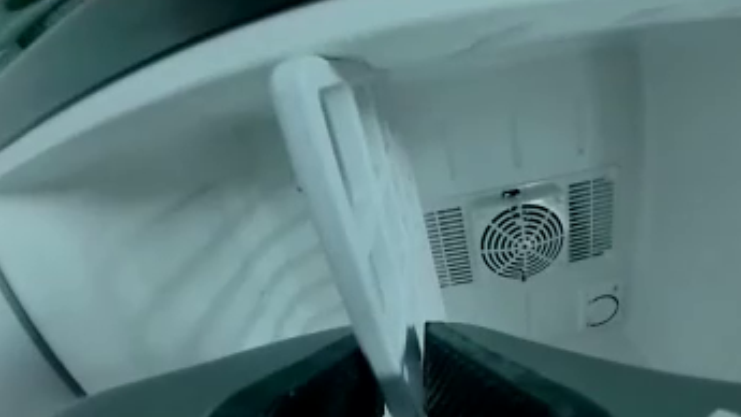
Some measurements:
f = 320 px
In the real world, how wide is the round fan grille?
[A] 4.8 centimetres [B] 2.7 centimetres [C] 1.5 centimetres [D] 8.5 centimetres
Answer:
D
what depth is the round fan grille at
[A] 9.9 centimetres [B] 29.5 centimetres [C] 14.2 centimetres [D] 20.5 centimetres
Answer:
B
